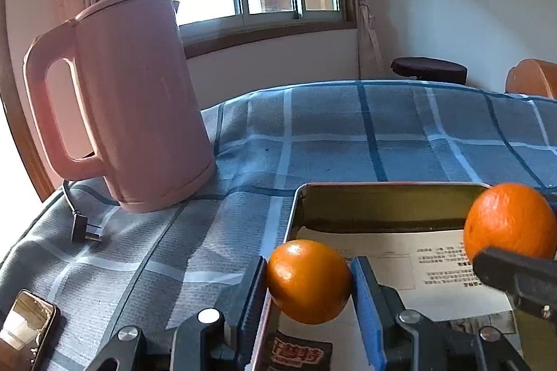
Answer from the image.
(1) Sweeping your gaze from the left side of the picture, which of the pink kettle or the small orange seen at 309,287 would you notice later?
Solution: The small orange
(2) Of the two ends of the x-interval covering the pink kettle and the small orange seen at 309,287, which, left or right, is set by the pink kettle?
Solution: Left
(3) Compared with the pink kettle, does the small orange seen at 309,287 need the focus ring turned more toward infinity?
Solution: No
